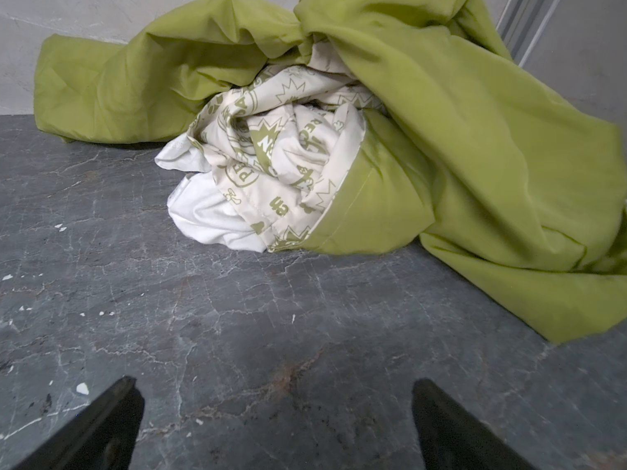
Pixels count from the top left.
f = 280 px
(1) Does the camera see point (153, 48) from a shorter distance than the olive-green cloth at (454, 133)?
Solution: No
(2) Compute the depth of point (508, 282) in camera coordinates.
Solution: 19.4 cm
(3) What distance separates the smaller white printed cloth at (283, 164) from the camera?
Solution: 18.6 cm
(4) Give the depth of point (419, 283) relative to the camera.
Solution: 22.0 cm
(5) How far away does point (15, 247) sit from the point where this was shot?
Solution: 20.6 cm
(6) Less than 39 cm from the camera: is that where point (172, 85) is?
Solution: Yes
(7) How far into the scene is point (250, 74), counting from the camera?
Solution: 23.1 cm
